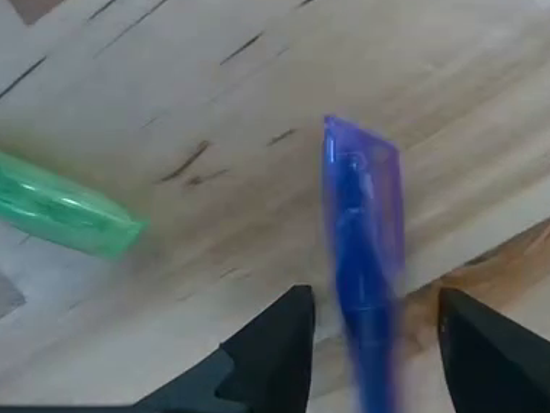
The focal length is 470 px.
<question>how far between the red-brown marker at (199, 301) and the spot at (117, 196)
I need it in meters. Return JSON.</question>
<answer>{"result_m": null}</answer>
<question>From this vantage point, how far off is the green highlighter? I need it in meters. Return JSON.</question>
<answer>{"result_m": 0.097}</answer>
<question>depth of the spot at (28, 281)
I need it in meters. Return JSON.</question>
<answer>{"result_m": 0.106}</answer>
